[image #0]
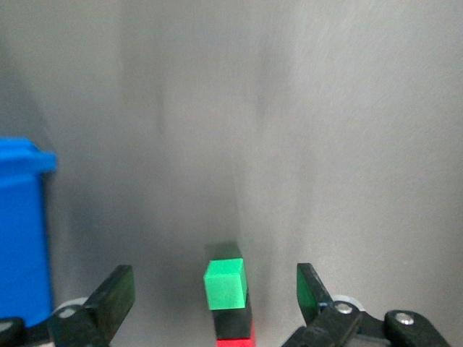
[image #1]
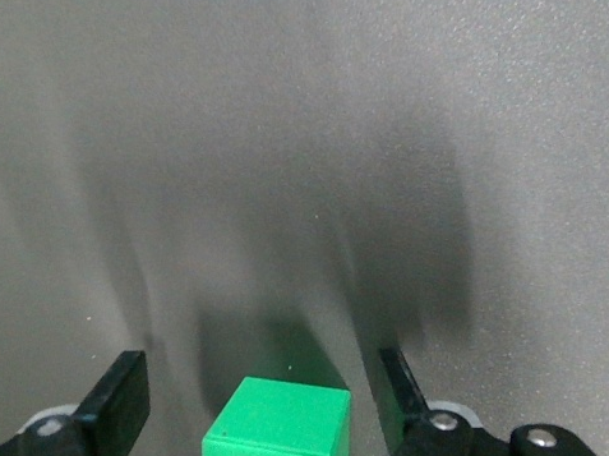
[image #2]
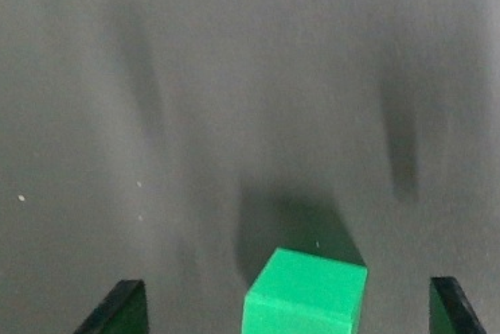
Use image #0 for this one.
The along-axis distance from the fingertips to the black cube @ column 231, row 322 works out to 10.2 cm.
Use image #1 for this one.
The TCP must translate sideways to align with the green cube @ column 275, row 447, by 0.6 cm to the right.
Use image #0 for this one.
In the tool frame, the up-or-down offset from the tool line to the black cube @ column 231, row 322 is 9.1 cm down.
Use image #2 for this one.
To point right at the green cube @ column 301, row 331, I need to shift 0.4 cm to the right and 0.2 cm down.
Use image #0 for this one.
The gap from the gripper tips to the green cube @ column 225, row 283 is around 8.9 cm.
